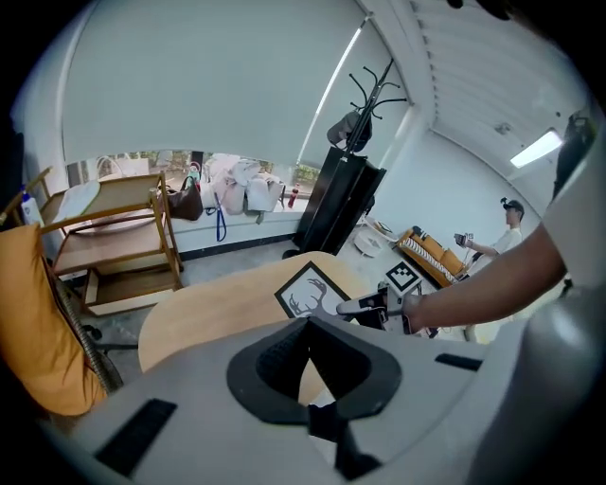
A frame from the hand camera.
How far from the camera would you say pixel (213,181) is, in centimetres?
I'd say 81.8 centimetres.
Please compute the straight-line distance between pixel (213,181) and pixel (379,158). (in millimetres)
That's roughly 2398 millimetres.
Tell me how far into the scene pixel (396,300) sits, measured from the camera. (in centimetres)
I'd say 23.9 centimetres.
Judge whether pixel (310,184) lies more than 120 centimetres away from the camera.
Yes.
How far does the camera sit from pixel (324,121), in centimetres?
Around 107.0 centimetres.
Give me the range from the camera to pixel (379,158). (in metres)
Looks like 2.002 metres.
